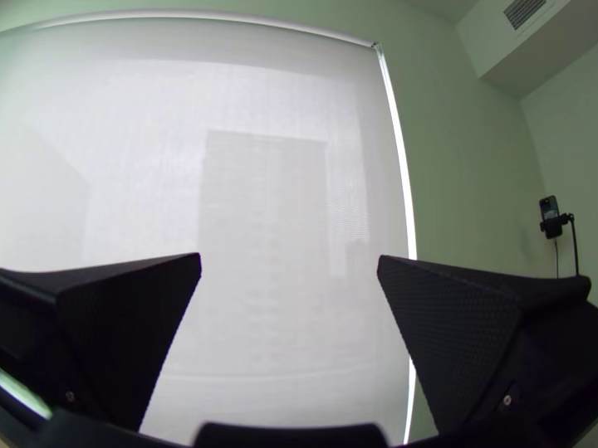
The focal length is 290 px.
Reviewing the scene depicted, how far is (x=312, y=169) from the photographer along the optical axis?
0.663 m

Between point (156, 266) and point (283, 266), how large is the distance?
1.766ft

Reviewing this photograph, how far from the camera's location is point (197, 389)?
1.652 ft

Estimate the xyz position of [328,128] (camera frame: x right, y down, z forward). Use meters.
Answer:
(0.076, -0.243, 0.696)

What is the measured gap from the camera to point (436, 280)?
0.231 ft

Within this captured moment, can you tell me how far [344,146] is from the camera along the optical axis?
2.295ft

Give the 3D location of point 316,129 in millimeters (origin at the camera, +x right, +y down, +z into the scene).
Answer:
(46, -237, 685)

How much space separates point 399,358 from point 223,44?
3.156 ft

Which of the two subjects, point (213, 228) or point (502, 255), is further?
point (502, 255)

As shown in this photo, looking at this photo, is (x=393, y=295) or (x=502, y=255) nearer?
(x=393, y=295)

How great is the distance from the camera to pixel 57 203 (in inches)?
18.71

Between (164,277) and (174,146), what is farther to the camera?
(174,146)

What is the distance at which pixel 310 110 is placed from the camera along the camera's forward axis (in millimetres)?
687

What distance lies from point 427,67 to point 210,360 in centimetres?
113.0

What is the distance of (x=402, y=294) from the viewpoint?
0.091m

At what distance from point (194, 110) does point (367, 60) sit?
56.7 centimetres

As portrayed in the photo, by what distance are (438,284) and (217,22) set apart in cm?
87.7

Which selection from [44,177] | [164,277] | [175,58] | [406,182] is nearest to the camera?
[164,277]

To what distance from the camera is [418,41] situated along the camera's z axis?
881 mm

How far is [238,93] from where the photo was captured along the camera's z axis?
25.11 inches

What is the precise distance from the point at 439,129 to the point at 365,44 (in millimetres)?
377

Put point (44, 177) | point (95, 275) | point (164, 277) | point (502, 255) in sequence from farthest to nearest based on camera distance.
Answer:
point (502, 255), point (44, 177), point (164, 277), point (95, 275)

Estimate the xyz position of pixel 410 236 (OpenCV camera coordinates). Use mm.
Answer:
(294, 39, 715)
